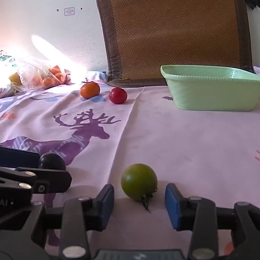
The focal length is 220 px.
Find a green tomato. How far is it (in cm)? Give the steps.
Position in the image: (139, 186)
Edges: (123, 170), (154, 193)
Size in pixels = √((154 − 123)² + (193 − 170)²) = 39 px
Actual size ≈ 2.7 cm
Depth = focal length × actual size ÷ size in pixels = 220 × 2.7 ÷ 39 = 15.2 cm
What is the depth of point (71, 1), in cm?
51.2
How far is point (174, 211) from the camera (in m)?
0.108
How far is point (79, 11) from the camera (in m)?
0.525
